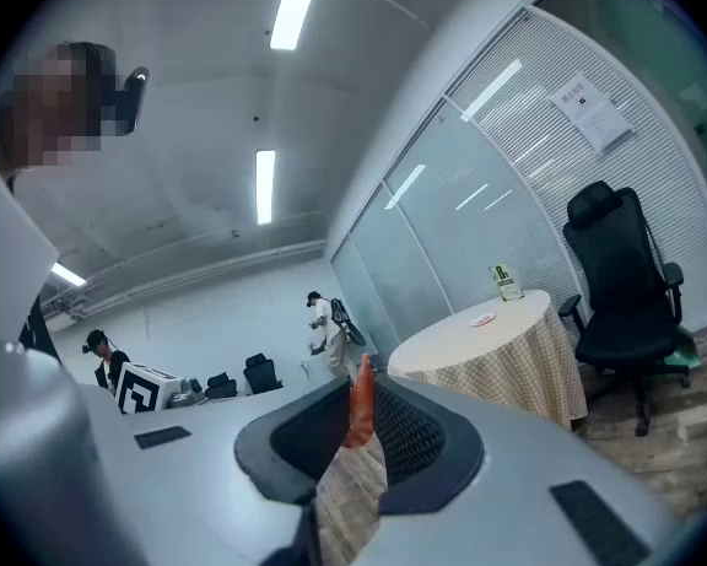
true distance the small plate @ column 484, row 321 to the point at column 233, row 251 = 3.99 metres
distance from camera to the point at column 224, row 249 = 3.15 metres
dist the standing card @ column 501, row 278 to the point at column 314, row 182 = 3.10 metres
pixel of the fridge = Fridge not found
